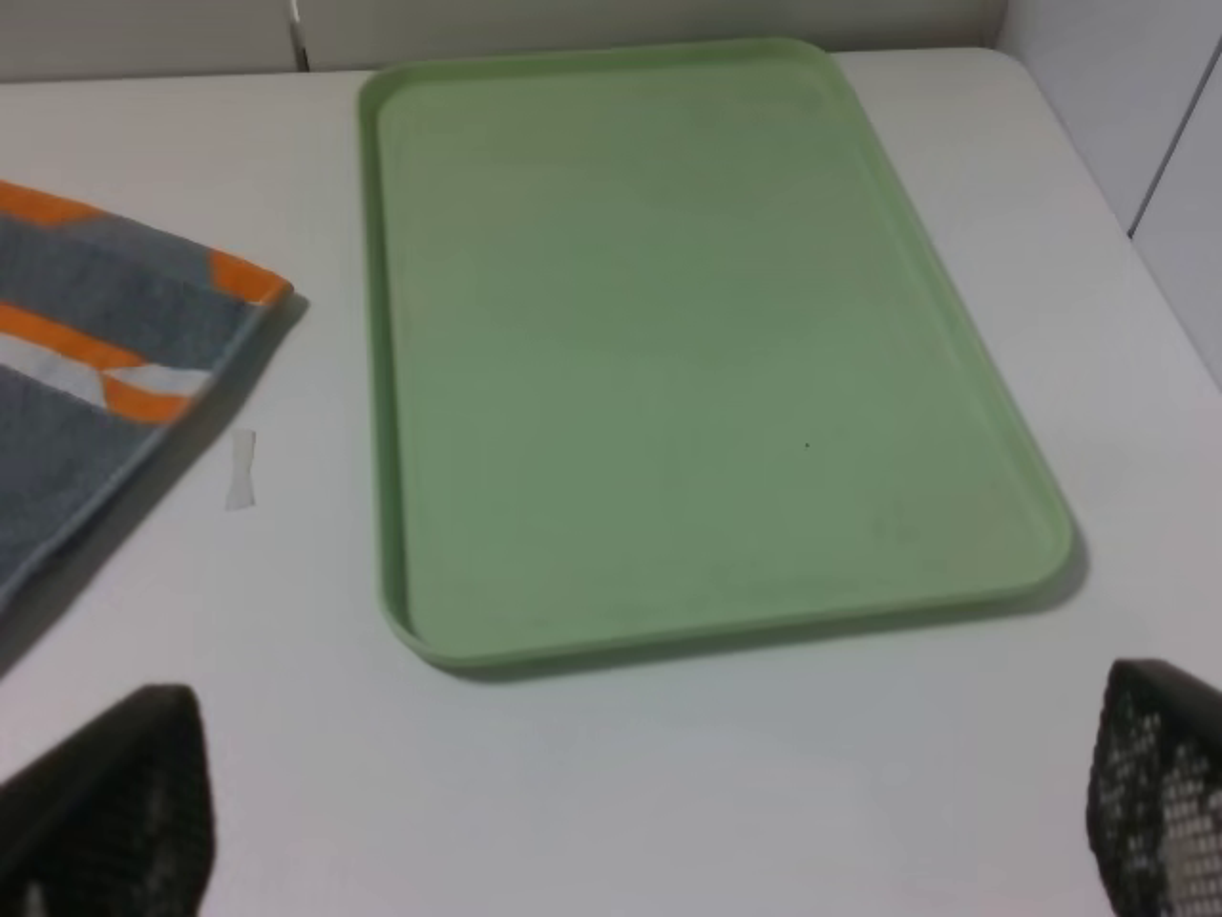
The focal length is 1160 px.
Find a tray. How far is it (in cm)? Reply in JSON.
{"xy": [690, 396], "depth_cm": 47.9}
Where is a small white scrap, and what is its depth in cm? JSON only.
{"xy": [239, 497], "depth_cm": 44.7}
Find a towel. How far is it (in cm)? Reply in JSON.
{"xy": [125, 316], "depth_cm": 48.2}
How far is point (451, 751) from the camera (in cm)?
38.6
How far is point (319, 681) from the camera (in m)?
0.40
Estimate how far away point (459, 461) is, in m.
0.46
